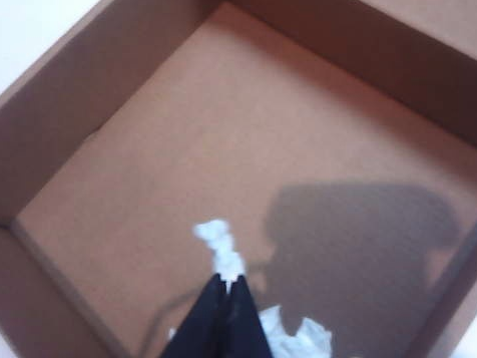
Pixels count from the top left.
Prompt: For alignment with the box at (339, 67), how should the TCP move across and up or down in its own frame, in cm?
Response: right: 4.2 cm, down: 2.7 cm

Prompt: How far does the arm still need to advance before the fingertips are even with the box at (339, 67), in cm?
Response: ~16.7 cm

